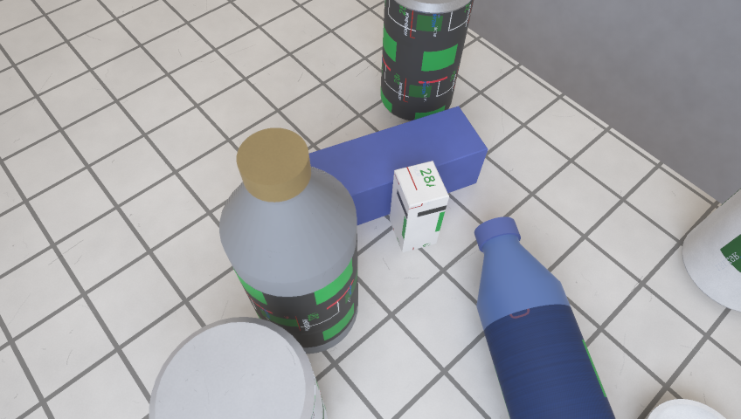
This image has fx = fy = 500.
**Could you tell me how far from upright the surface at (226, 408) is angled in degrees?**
About 90 degrees

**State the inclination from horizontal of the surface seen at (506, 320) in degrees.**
About 45 degrees

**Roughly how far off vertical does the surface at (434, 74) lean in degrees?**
About 0 degrees

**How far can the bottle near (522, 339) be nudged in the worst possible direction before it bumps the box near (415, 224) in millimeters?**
About 24 millimetres

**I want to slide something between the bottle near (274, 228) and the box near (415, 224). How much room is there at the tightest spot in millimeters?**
About 45 millimetres

